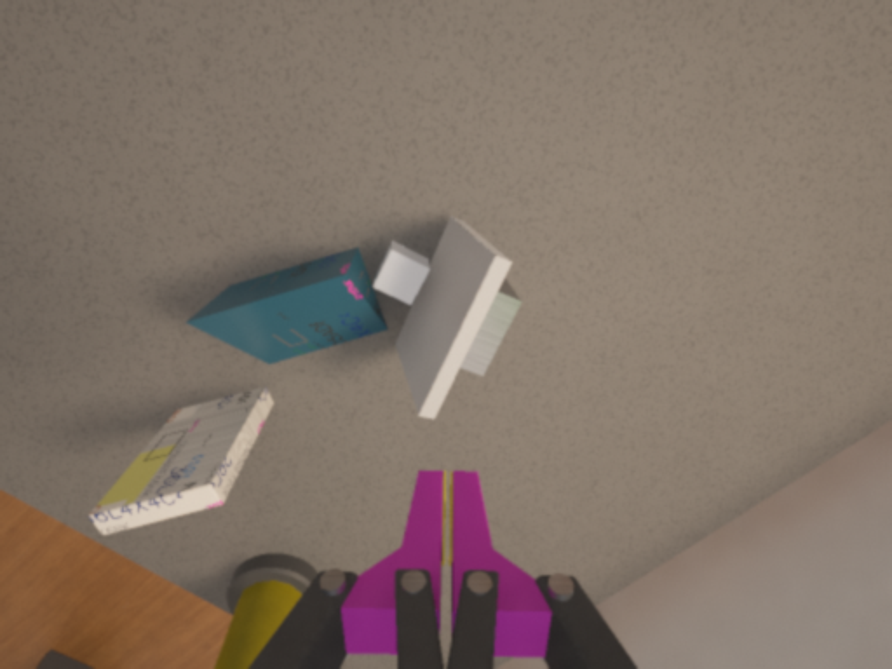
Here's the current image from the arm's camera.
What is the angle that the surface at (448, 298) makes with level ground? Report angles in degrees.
79
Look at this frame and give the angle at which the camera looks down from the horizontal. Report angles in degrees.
66
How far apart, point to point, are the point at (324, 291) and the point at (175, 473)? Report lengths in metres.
0.152
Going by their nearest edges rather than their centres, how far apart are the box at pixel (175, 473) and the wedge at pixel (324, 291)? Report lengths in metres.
0.020
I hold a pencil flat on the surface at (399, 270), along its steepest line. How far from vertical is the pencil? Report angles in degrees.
90
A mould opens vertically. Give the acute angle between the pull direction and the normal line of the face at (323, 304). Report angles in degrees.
47
